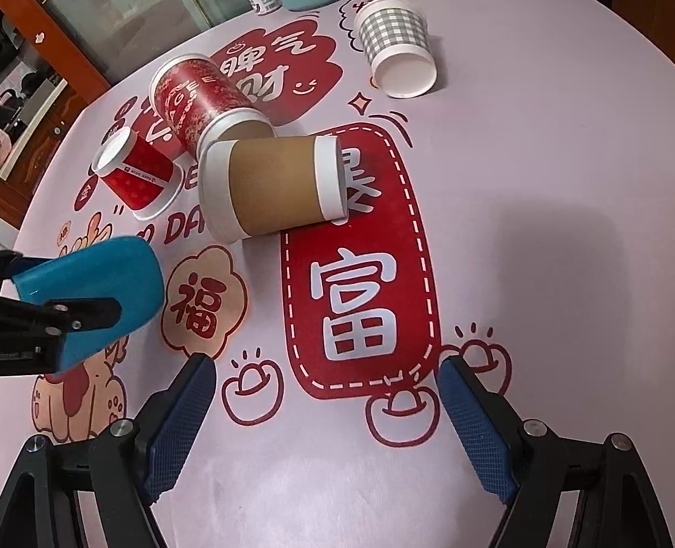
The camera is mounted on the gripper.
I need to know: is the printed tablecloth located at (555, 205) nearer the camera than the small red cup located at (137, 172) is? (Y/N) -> Y
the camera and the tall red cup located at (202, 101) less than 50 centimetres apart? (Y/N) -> Y
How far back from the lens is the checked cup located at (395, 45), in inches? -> about 8.5 inches
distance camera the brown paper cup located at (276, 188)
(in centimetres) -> about 18.7 centimetres
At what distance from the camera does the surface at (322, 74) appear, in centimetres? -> about 31.0 centimetres
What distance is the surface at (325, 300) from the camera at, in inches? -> about 8.1 inches
